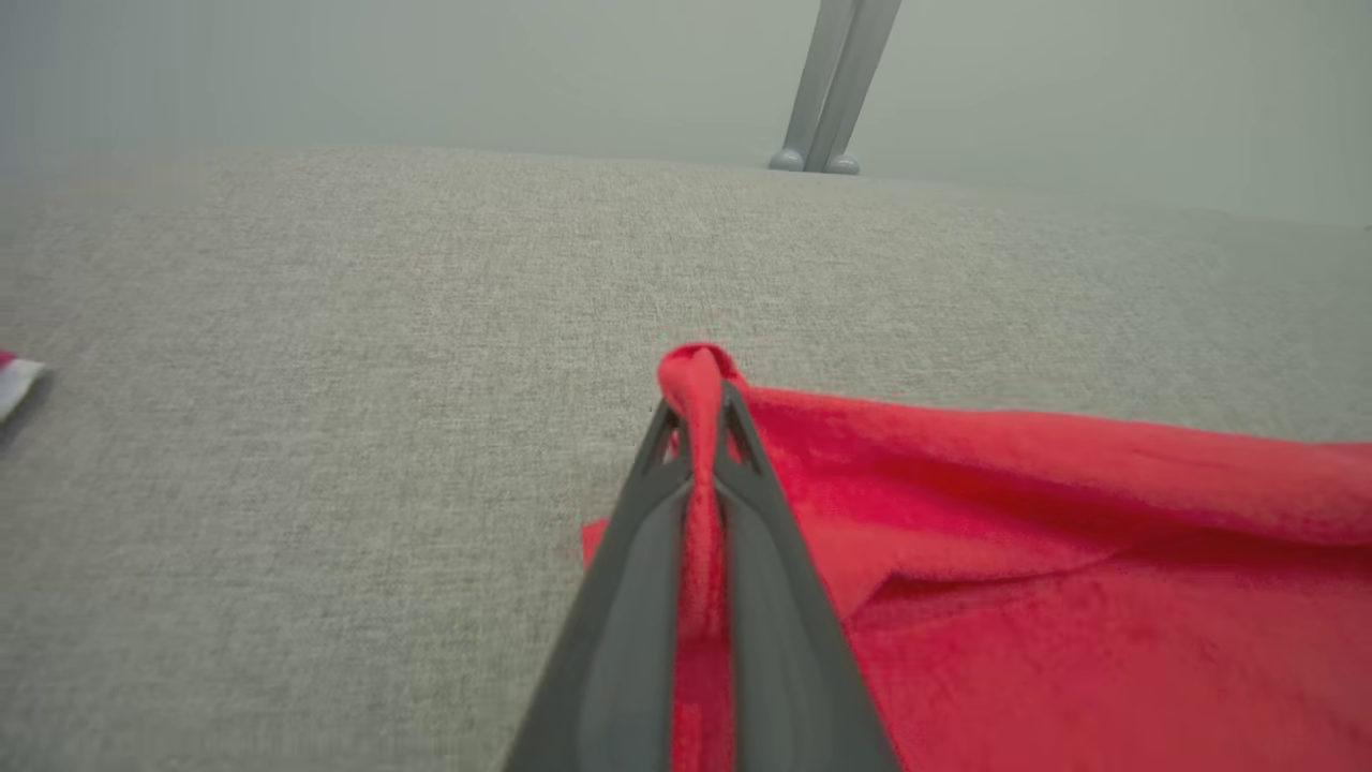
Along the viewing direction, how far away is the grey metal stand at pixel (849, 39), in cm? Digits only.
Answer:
50.4
